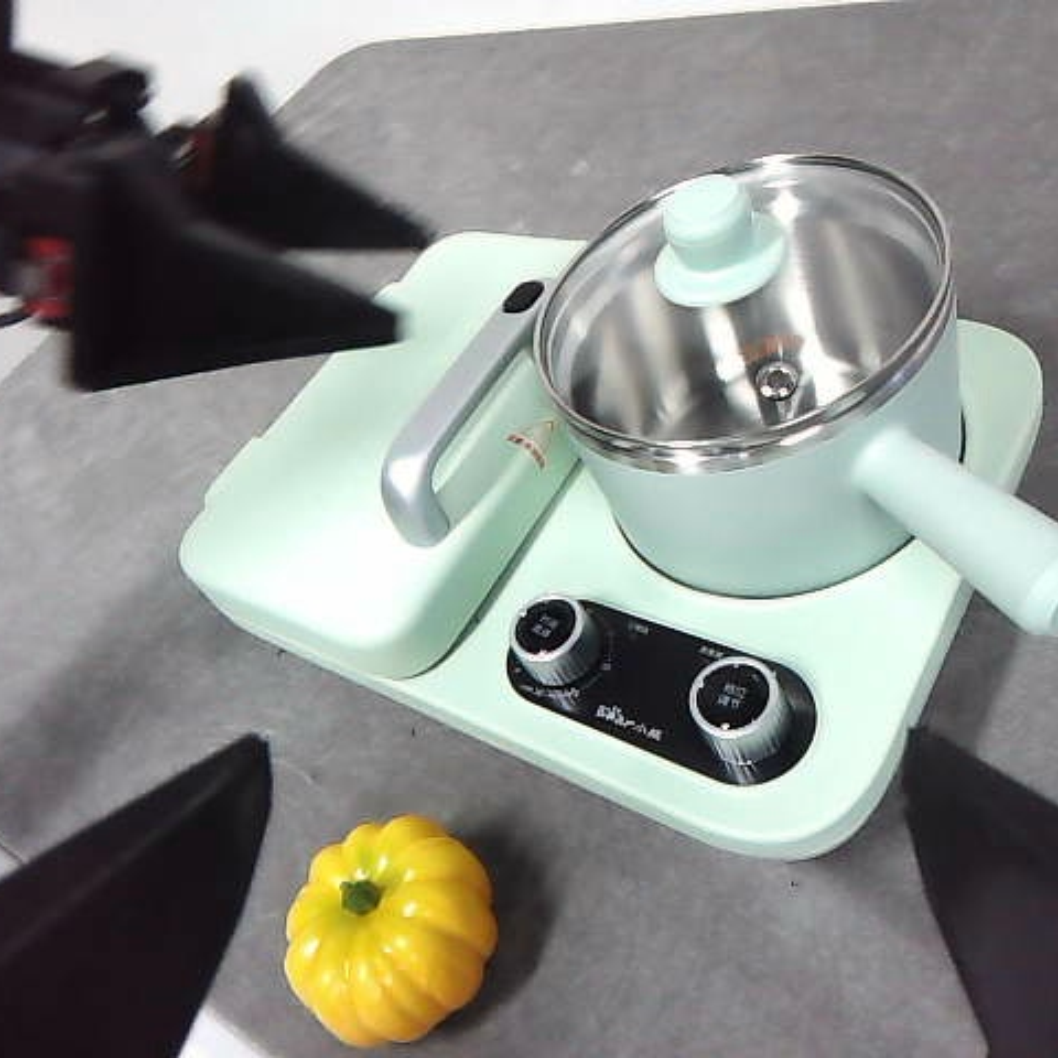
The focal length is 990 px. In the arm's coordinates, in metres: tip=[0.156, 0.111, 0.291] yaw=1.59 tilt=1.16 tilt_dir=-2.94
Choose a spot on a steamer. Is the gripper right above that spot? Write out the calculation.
Steamer: at (787, 519)
Where the gripper would land: below the image
Offset right in the image ≈ 0.011 m
Offset up in the image ≈ 0.182 m
Image right, in the arm's axes = (cos(yaw), sin(yaw)) = (cos(1.59), sin(1.59)) = (-0.019, 1.000)
Image up, in the arm's axes = (-sin(yaw), cos(yaw)) = (-1.000, -0.019)
Move = offset right · image right + offset up · image up = 0.011 · (-0.019, 1.000) + 0.182 · (-1.000, -0.019) = (-0.182, 0.008) m
Target = tip + move = (0.156, 0.111) + (-0.182, 0.008) = (-0.026, 0.119) m
Distance to move = √((-0.182)² + 0.008²) = 0.182 m
Lined up (within 0.02 m)? 0.182 ≥ 0.02, so no
